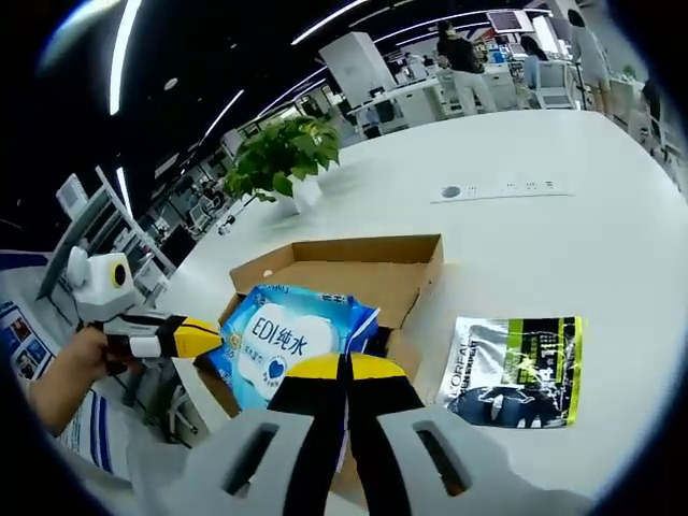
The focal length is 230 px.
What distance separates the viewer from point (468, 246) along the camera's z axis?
299 mm

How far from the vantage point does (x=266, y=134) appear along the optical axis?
519 millimetres

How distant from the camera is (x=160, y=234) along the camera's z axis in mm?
4518

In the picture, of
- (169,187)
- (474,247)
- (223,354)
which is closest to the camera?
(223,354)

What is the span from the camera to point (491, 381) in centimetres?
16.3

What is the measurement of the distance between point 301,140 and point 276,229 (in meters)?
0.304

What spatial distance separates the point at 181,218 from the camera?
515.9cm

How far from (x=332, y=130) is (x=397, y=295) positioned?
594mm

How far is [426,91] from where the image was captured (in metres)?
2.226

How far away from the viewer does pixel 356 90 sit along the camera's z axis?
429.5 cm

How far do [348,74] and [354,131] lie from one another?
66.22 inches

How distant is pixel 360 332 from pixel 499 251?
254mm

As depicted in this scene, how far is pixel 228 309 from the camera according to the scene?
333 millimetres

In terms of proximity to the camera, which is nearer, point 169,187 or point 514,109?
point 514,109

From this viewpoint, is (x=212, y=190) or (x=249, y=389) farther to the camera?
(x=212, y=190)

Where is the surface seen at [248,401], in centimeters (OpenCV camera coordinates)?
(-7.3, 11.1, 13.3)

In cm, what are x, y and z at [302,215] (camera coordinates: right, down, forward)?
(-13.1, -11.9, 68.3)
